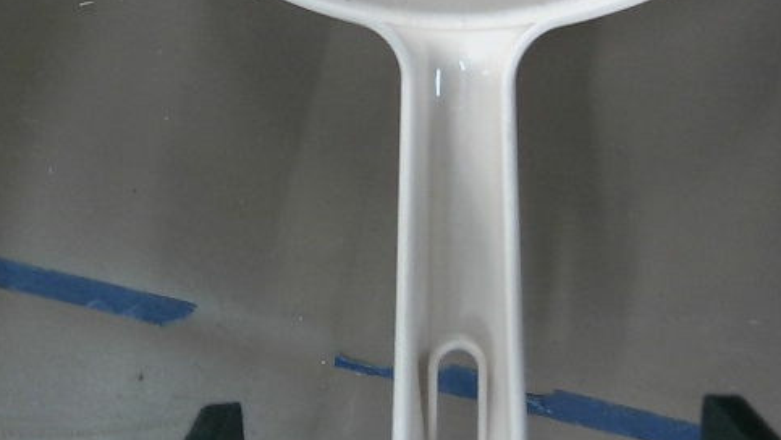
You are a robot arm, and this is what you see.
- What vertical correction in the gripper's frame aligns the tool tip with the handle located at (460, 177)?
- up: 4.9 cm
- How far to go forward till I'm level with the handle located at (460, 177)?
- 2.2 cm
